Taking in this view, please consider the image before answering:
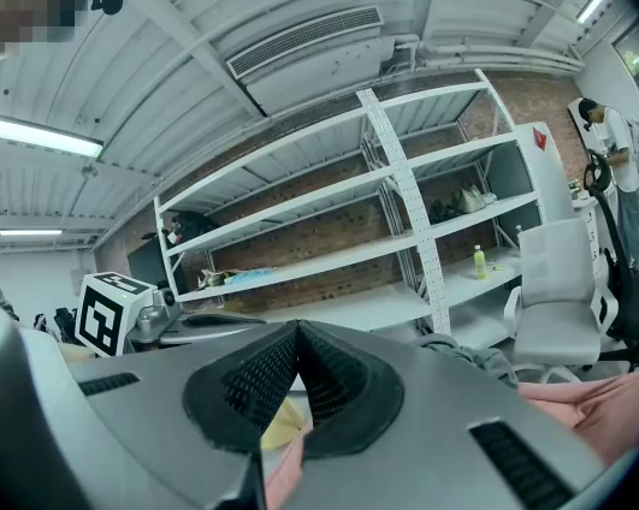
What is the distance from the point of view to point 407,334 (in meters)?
1.546

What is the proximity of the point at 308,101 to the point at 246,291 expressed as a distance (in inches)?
85.91

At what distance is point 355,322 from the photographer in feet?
3.883

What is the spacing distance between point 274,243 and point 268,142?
1143 millimetres

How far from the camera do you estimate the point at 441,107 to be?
1.049 m

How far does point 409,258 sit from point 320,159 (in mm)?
1207

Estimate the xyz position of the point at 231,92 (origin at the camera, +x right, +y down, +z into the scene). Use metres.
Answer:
(-0.790, -1.507, 1.173)

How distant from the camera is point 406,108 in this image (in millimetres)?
1000

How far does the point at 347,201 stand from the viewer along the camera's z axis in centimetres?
164.6

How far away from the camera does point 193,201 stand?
1405mm

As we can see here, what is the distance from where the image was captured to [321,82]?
128.1 centimetres

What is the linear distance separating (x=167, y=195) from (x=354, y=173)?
2.642 metres

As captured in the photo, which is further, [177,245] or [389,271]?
[389,271]

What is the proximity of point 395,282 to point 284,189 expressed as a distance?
1.437m

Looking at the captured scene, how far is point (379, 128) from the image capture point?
0.940 meters

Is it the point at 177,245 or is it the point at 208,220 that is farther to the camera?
the point at 208,220

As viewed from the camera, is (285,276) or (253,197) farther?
(253,197)

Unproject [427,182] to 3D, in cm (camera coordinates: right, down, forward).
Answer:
(103.8, -66.0, 151.9)

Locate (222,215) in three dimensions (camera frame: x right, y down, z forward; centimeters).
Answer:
(-114.6, -44.8, 191.8)

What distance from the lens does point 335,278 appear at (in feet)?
5.916

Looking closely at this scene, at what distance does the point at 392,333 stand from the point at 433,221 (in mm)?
1070
